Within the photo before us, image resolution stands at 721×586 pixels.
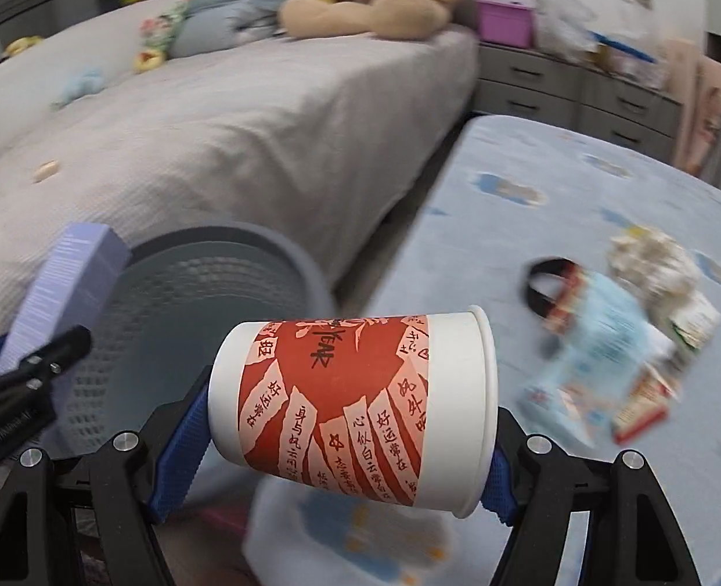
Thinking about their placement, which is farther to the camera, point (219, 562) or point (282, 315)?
point (219, 562)

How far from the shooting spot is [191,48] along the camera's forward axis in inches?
45.67

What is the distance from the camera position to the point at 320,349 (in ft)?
0.311

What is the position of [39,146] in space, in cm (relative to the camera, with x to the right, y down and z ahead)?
(-79.1, -35.9, 55.5)

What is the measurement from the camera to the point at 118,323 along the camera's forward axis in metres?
0.312

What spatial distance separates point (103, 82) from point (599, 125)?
2241mm

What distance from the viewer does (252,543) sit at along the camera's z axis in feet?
0.494

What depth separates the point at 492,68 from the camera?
1187mm

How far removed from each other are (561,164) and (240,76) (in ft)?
1.914

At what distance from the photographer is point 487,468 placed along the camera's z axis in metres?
0.075

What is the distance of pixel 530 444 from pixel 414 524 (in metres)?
0.120

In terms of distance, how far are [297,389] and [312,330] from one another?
1.9 cm

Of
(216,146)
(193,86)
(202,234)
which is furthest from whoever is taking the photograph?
(193,86)

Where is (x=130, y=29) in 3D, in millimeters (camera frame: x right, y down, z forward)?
(-1141, -1337, 1151)

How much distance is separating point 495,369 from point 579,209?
0.343 metres

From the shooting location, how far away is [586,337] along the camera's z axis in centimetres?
17.5

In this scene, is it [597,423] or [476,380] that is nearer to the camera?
[476,380]

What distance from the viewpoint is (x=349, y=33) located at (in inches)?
39.49

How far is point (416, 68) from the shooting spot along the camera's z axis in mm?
783

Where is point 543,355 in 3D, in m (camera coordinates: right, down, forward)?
(0.127, 0.043, 0.221)

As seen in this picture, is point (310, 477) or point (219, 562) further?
point (219, 562)

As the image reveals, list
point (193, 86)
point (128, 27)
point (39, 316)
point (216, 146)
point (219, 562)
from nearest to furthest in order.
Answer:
point (39, 316) → point (216, 146) → point (219, 562) → point (193, 86) → point (128, 27)

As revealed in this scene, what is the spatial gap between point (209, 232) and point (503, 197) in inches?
11.85
